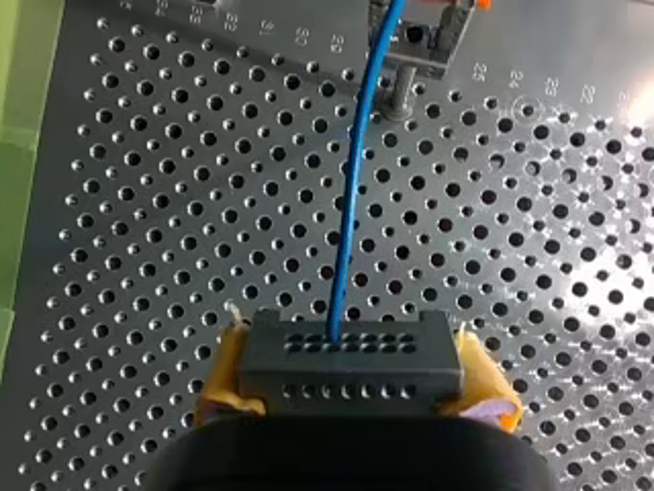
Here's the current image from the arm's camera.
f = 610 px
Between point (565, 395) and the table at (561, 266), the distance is 7 cm.
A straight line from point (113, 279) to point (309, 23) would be 18 cm long.
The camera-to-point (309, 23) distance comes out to 34 cm.
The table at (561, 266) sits 34 cm from the camera.
